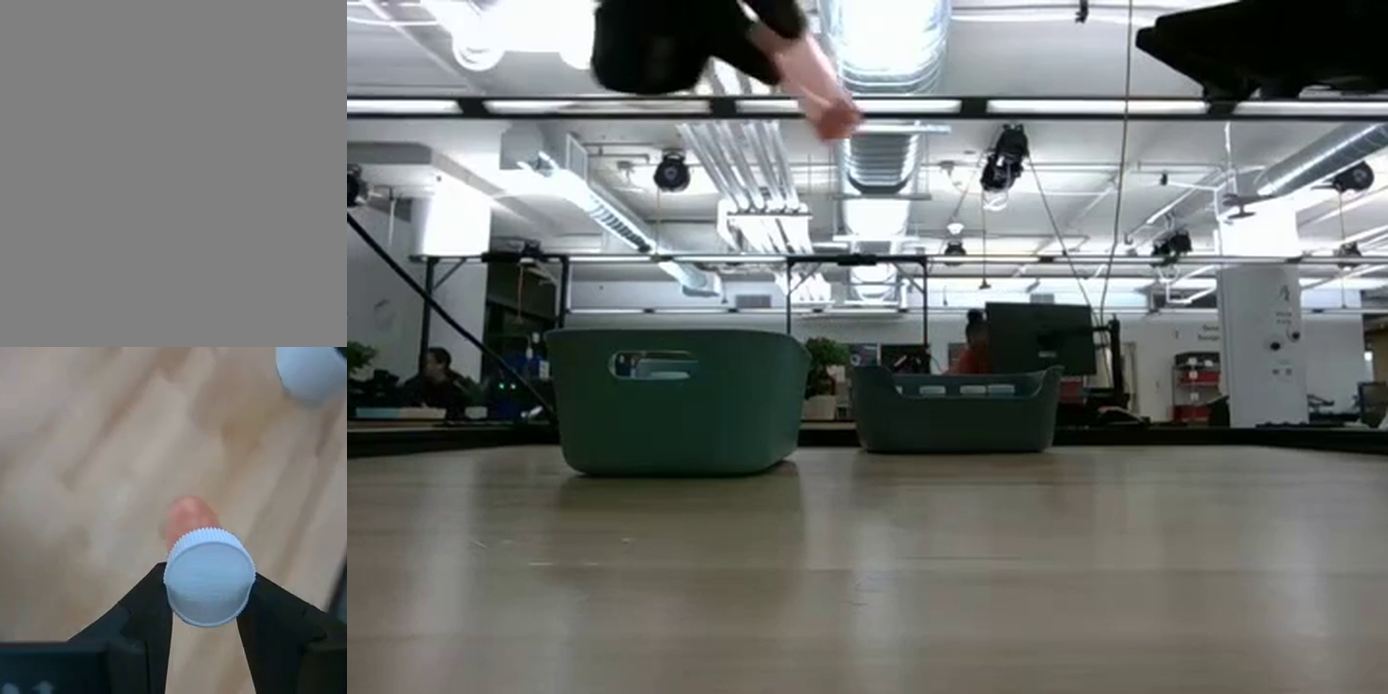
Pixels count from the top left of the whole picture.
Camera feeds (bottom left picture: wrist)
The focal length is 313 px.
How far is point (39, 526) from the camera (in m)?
0.260
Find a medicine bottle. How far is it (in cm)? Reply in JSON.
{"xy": [209, 576], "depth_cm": 8.8}
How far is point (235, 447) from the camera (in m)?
0.344
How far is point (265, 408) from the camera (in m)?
0.367
